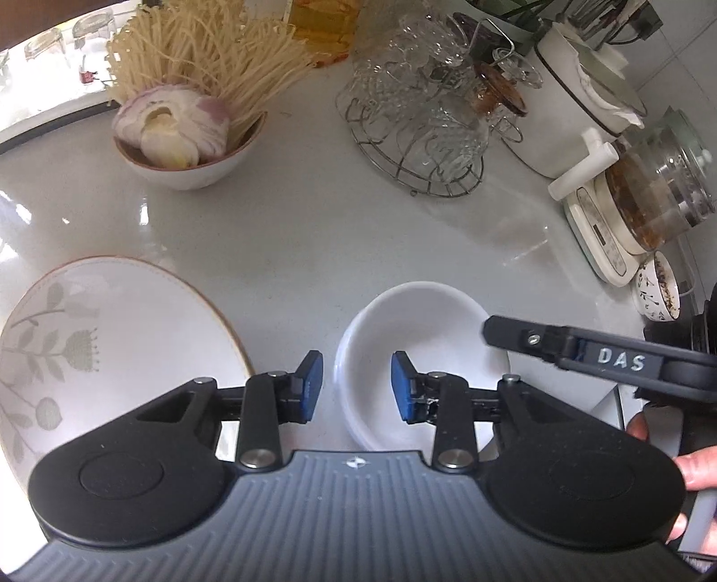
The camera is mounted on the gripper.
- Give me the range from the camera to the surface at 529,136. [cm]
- 37.5 cm, roughly.
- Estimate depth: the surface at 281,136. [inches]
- It's 11.5 in away.
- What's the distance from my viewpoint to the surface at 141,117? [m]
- Roughly 0.153 m.
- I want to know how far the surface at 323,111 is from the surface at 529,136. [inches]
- About 10.6 in, straight-line.
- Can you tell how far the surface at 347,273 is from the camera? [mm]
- 269 mm.
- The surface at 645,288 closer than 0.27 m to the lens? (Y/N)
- N
